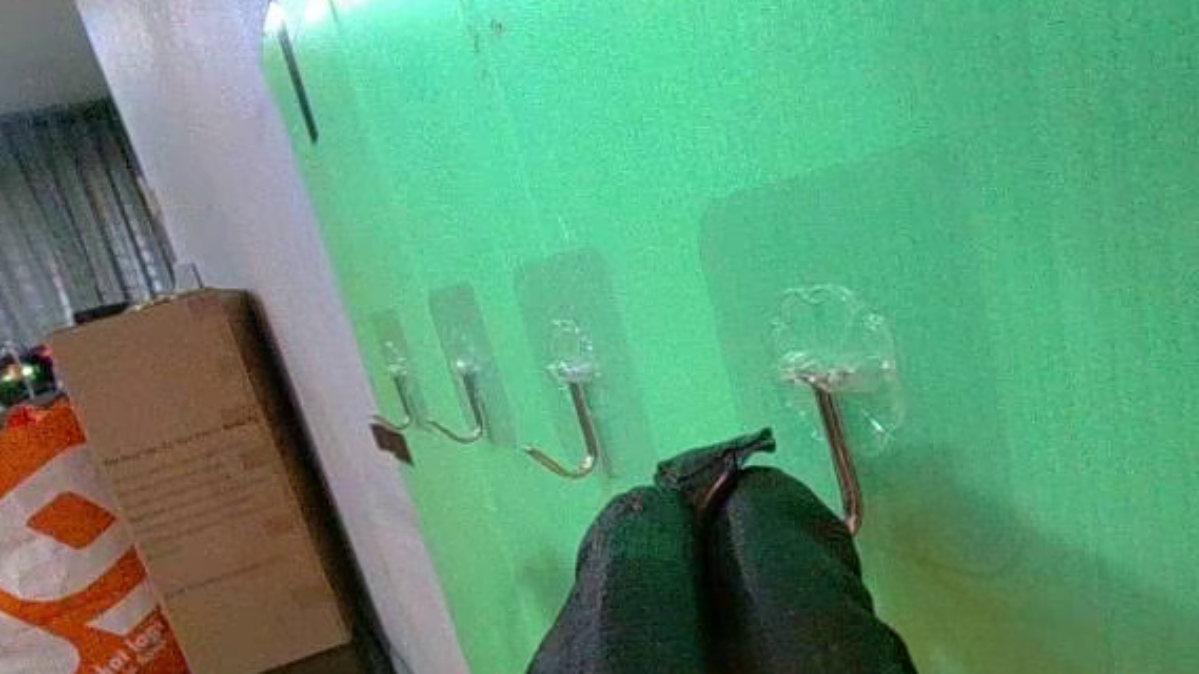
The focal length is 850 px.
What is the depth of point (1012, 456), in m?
0.101
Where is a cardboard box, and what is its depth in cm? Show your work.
Pixel: (192, 430)
Endpoints: (144, 309), (279, 663)
Apparent size = sqrt((279 - 144)^2 + (663 - 309)^2) = 379 px
Real size ≈ 38.8 cm
Distance = focal length * real size / apparent size = 850 * 38.8 / 379 = 87.0 cm
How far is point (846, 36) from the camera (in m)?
0.102
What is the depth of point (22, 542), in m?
0.835
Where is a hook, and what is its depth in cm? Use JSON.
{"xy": [576, 386], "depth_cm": 20.9}
